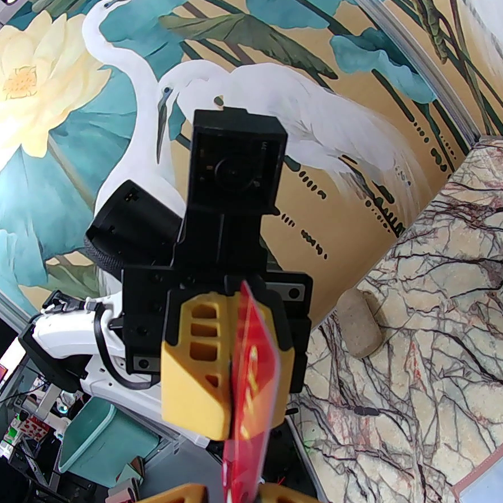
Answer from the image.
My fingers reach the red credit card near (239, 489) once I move 0.1 cm left, 0.1 cm down and 0.6 cm back.
